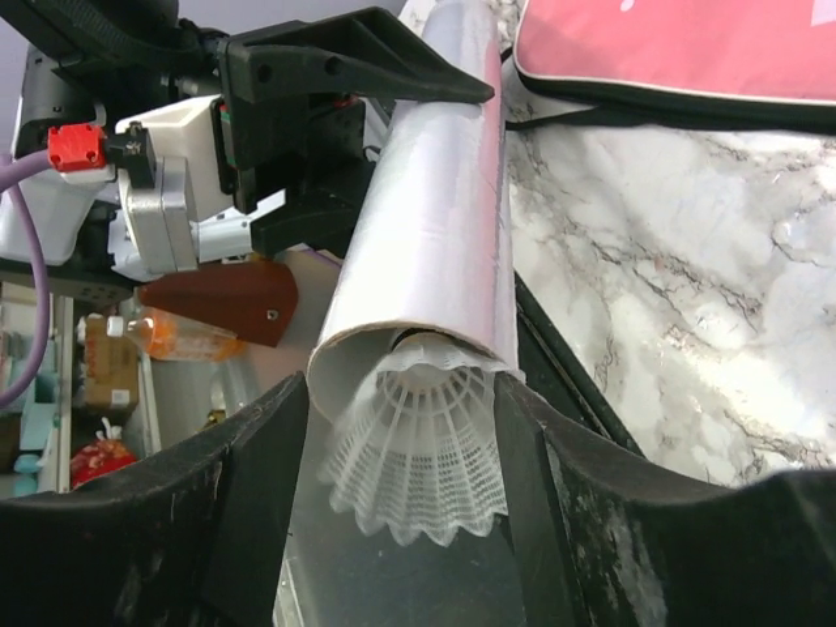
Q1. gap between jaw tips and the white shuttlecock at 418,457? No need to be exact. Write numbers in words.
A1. four centimetres

